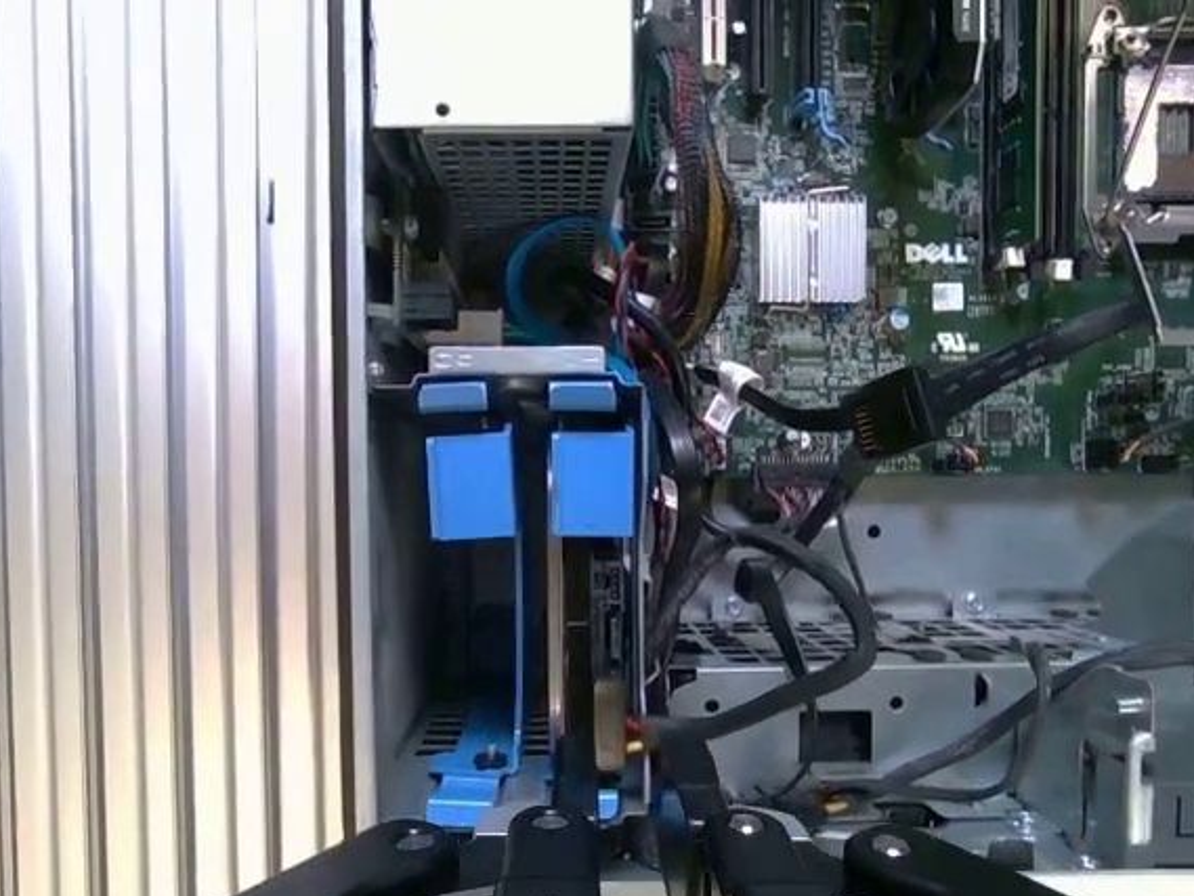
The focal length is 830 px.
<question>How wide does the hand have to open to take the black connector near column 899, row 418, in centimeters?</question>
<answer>1.5 cm</answer>
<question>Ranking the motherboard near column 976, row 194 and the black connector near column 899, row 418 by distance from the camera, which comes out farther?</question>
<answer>The motherboard</answer>
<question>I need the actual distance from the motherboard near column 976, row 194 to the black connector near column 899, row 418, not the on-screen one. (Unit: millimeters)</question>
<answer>253 mm</answer>
